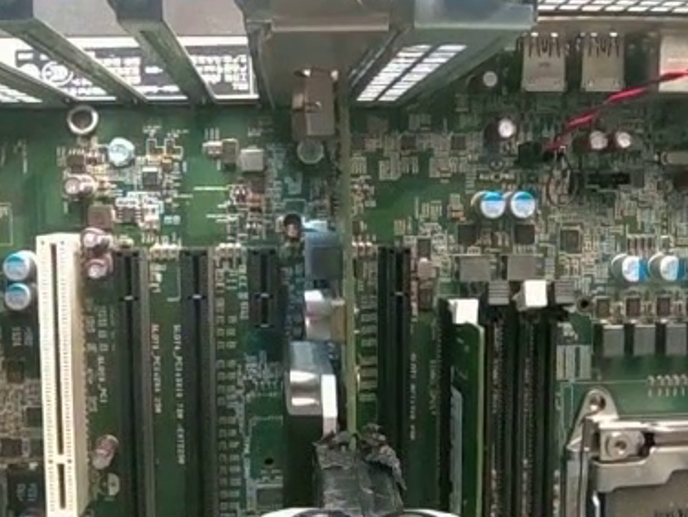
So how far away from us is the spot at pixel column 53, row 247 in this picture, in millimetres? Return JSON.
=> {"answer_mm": 208}
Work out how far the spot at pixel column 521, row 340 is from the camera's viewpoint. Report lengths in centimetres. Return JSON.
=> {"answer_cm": 23.0}
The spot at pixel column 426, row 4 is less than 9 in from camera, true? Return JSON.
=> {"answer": true}
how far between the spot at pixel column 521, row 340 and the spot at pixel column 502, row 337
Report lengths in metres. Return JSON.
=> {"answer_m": 0.006}
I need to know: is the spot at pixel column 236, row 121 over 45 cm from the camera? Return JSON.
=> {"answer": false}
